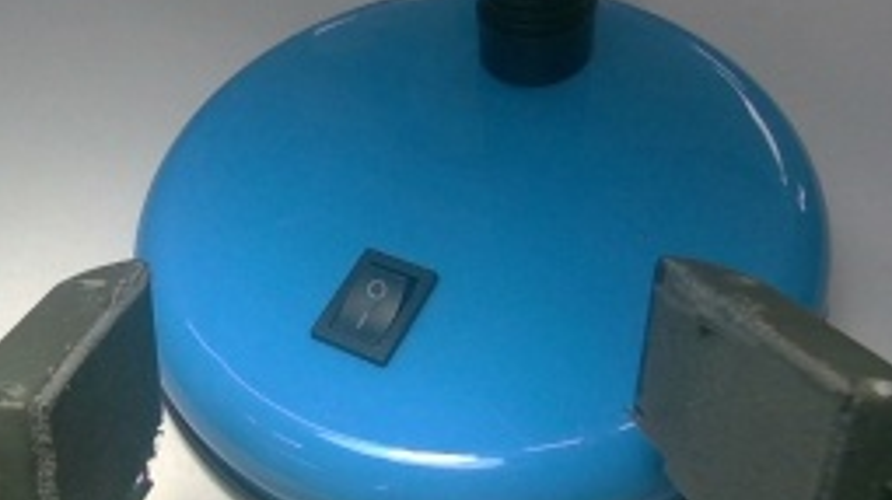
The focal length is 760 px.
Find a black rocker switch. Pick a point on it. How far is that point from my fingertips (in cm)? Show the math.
Where the fingertips would meet: at (405, 362), depth ≈ 11.2 cm
Black rocker switch: at (379, 298), depth ≈ 13.6 cm
Ahead = object depth − fingertip depth = 13.6 − 11.2 = 2.4 cm
Right of the fingertips ≈ -0.3 cm
Down from the fingertips ≈ -1.0 cm
Total distance = √(ahead² + right² + down²) = √(2.4² + (-0.3)² + (-1.0)²) = 2.6 cm
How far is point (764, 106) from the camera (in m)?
0.150
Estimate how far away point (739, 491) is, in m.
0.082
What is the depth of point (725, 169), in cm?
14.3
